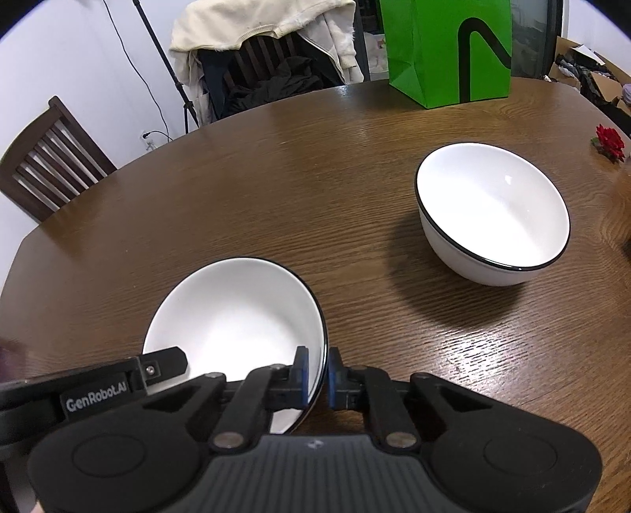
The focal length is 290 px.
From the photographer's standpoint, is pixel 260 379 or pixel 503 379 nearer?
pixel 260 379

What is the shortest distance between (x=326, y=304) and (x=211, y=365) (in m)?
0.092

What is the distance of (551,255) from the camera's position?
0.439ft

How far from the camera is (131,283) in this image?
273 mm

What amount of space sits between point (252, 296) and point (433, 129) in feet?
0.950

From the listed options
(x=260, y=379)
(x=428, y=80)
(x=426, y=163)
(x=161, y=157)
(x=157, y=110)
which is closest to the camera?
(x=260, y=379)

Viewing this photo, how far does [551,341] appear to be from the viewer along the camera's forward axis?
0.161 meters

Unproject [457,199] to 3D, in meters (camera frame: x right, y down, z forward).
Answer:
(0.110, -0.067, 0.204)

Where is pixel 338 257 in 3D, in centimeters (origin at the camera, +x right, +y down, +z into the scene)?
(1.8, -2.2, 23.3)

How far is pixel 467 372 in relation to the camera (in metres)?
0.169

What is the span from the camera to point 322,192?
273 millimetres

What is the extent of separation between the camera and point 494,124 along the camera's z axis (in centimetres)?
28.6

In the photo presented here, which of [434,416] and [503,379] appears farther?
[503,379]

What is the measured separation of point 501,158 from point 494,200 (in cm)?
3.6

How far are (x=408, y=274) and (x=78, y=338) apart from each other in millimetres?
357

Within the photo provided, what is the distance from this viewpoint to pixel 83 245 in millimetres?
343

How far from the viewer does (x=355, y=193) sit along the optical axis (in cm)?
26.3

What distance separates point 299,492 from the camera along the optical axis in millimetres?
42

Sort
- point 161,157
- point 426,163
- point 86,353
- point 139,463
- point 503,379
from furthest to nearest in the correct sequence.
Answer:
point 161,157 > point 86,353 > point 426,163 > point 503,379 > point 139,463

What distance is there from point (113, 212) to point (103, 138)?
3.055 ft

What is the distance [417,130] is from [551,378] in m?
0.292

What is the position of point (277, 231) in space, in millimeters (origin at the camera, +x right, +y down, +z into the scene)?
(-35, -48, 260)

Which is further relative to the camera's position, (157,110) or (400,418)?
(157,110)
